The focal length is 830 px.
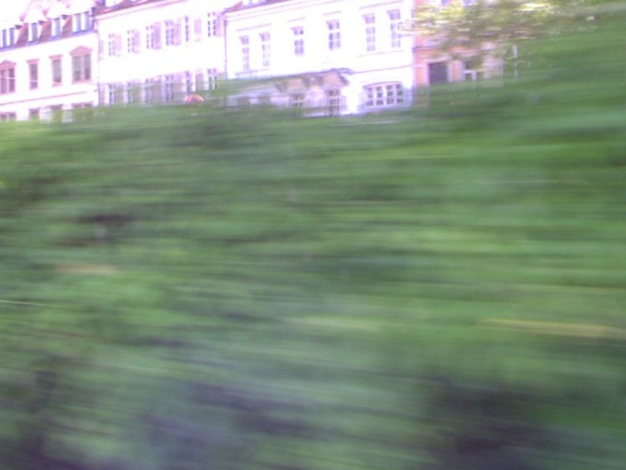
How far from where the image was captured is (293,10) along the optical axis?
311 cm

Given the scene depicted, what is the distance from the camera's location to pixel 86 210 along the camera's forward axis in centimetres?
295

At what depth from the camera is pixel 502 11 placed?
9.15 ft

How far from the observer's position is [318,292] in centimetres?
253

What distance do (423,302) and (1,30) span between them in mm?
2696

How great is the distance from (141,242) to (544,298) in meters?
1.37

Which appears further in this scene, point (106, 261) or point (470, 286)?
point (106, 261)

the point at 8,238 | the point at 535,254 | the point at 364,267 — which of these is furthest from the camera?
the point at 8,238

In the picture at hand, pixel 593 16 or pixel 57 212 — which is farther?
pixel 57 212

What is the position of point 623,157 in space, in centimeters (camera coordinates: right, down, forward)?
(79, -19, 224)

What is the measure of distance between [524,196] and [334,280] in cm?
60

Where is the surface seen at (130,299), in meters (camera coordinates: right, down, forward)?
(-0.58, 0.20, 2.58)

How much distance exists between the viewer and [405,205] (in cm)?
263

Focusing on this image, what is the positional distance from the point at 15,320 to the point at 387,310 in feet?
4.99

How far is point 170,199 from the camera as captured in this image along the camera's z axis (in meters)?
2.82

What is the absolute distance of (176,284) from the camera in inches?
103

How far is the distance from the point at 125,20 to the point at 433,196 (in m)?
1.65

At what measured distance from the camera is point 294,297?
2440 millimetres

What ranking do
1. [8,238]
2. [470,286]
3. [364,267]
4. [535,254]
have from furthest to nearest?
[8,238]
[364,267]
[535,254]
[470,286]

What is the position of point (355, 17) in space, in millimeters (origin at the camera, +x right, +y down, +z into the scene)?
(144, -756, 3026)

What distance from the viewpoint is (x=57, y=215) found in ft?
9.19

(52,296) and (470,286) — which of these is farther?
(52,296)

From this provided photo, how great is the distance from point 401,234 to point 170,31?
1.46 metres
